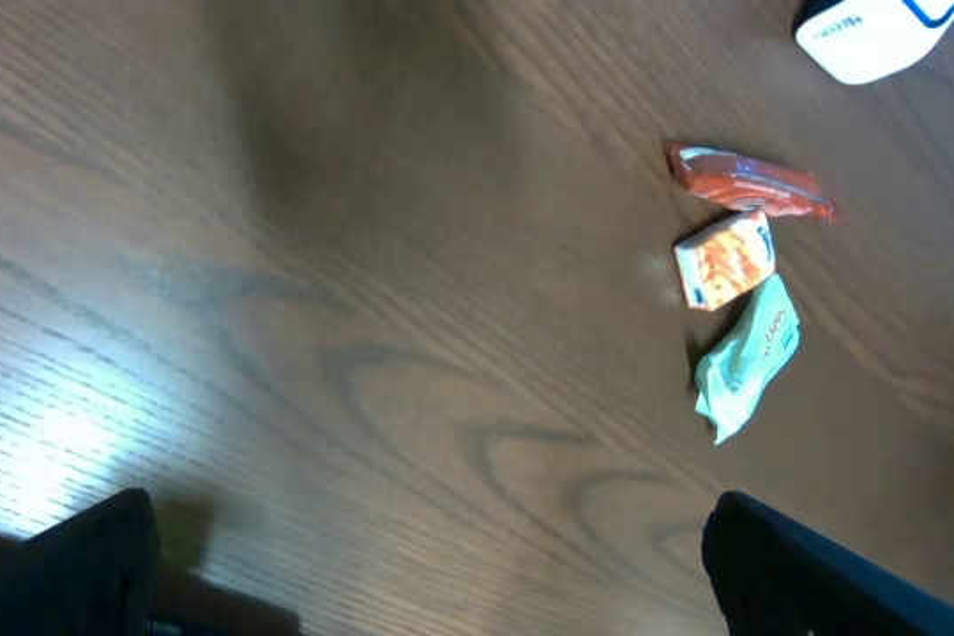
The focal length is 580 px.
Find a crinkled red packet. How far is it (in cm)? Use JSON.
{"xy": [726, 177], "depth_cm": 41.1}
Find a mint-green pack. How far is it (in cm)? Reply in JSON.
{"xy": [746, 361], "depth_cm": 45.3}
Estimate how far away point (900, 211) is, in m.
0.532
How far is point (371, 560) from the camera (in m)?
0.375
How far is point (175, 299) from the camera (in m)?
0.316
